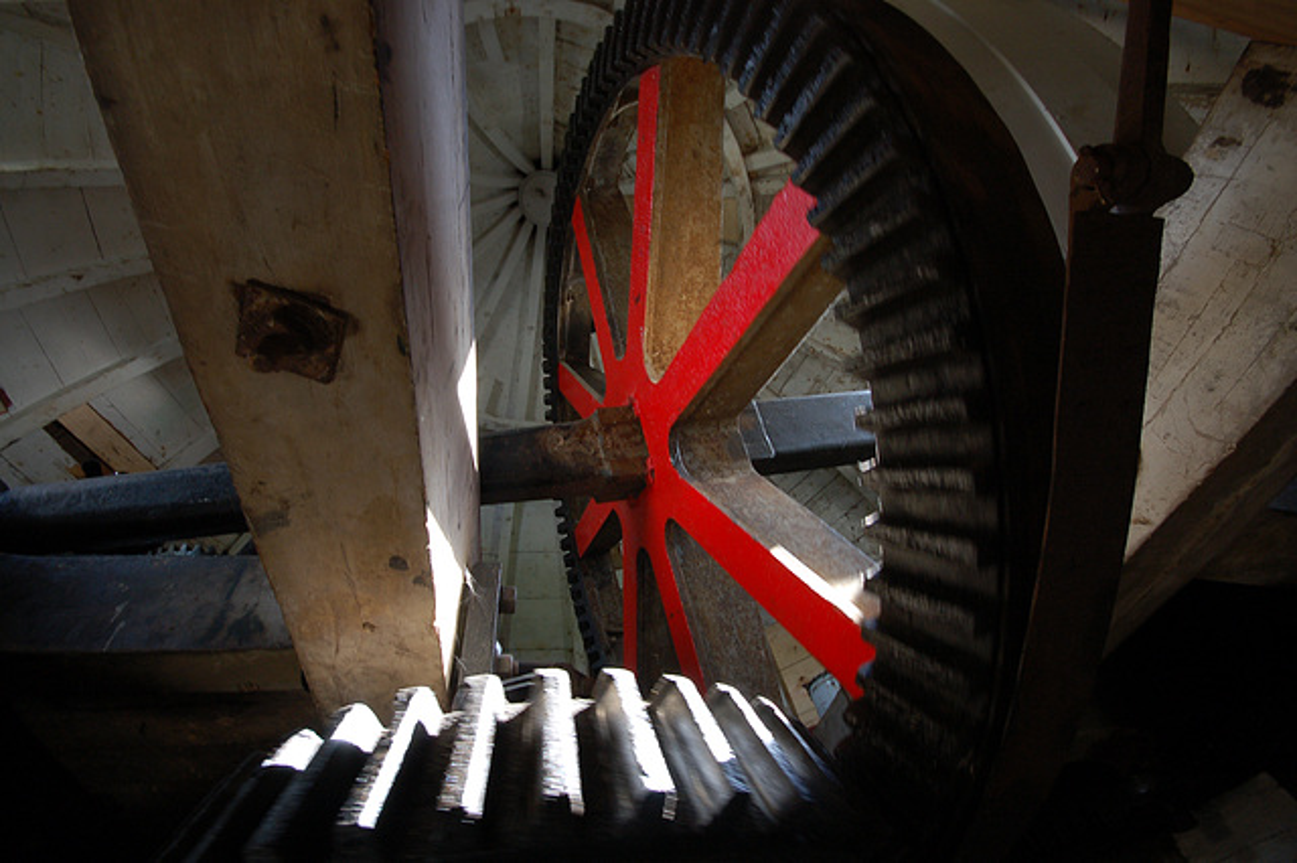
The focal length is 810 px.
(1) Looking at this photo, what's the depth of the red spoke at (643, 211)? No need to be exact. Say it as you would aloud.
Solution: One hundred forty-five centimetres.
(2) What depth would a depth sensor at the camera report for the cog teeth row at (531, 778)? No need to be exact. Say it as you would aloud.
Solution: Sixty-eight centimetres.
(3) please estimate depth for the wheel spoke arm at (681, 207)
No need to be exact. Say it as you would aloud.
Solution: One hundred forty centimetres.
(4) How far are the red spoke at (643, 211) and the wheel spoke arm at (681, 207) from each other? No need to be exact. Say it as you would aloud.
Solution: Eight centimetres.
